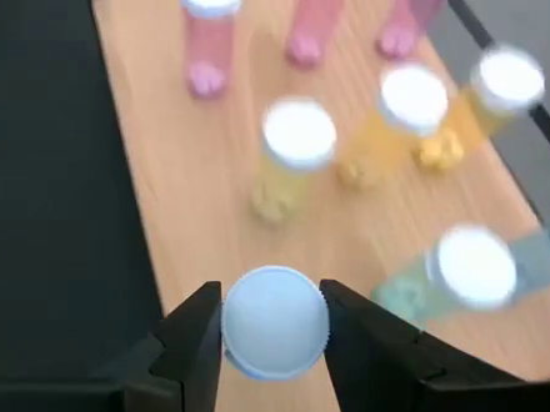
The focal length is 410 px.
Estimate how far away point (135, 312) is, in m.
0.206
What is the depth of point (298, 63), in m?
0.236
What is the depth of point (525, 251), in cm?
16.8
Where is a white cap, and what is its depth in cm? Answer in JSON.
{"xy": [275, 323], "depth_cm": 9.3}
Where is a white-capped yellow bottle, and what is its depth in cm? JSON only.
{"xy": [404, 120], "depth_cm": 15.6}
